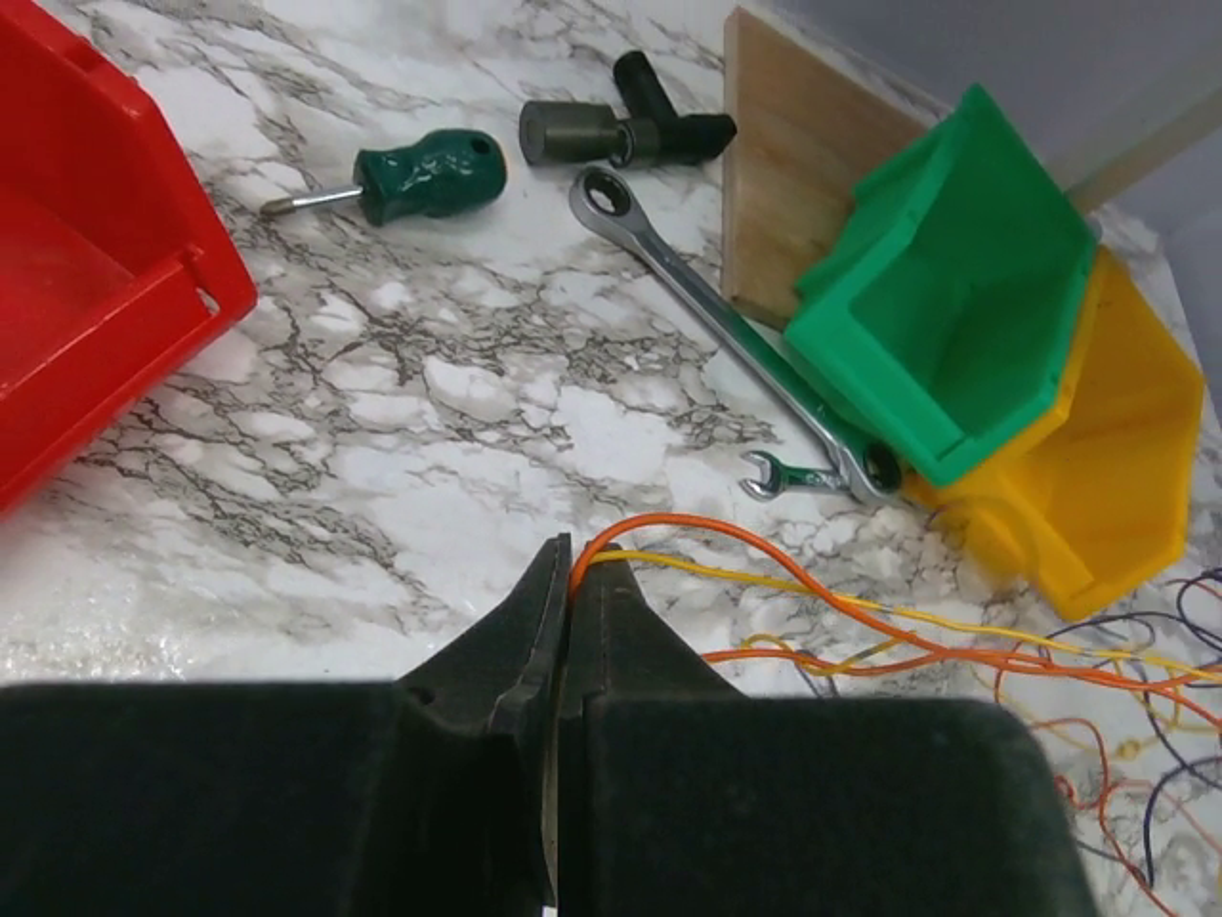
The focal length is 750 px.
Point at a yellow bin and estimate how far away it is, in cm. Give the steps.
Location: (1075, 507)
Endpoints: (995, 575), (1181, 352)
Size in the image = √((1181 - 995)² + (575 - 352)²) = 290 px
Actual size ≈ 17.6 cm
Depth = focal length · actual size / size in the image = 750 · 17.6 / 290 = 45.5 cm
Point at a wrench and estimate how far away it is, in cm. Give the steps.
Location: (863, 469)
Endpoints: (576, 180), (892, 501)
Size in the image = √((892 - 576)² + (501 - 180)²) = 450 px
Actual size ≈ 22.8 cm
Depth = focal length · actual size / size in the image = 750 · 22.8 / 450 = 38.0 cm
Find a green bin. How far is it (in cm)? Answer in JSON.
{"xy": [930, 329], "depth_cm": 45.4}
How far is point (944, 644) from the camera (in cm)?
40.2
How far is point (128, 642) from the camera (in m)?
0.22
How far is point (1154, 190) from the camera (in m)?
0.71
